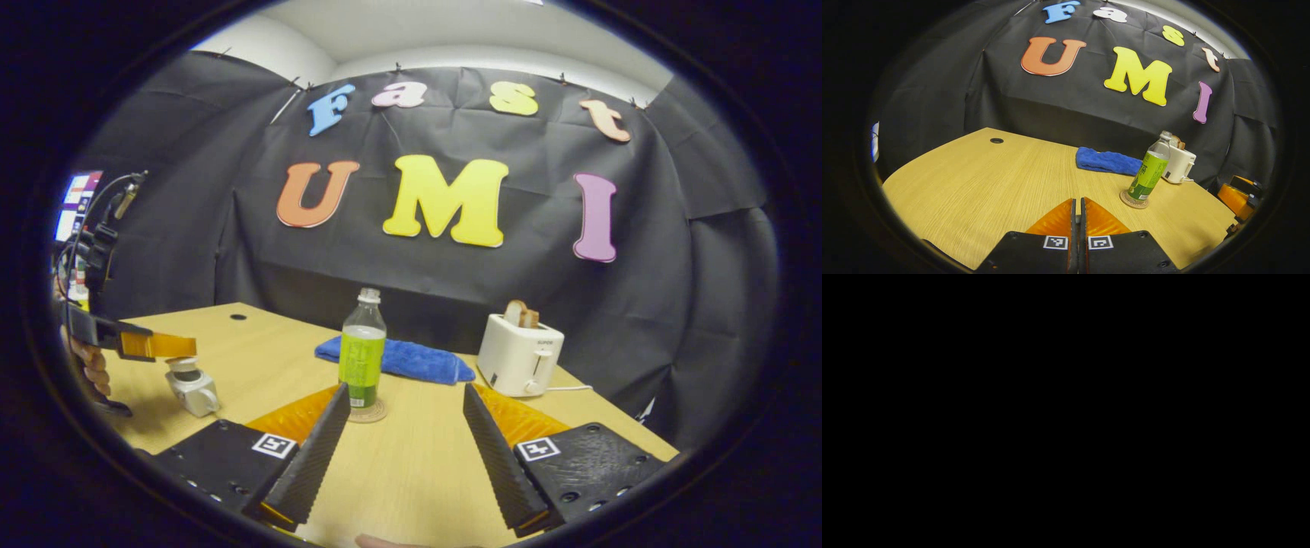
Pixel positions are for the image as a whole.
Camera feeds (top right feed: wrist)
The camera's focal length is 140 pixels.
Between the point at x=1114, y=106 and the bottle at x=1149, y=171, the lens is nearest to the bottle at x=1149, y=171.
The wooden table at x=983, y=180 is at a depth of 23.3 cm.
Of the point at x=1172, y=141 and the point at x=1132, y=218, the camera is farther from the point at x=1172, y=141.
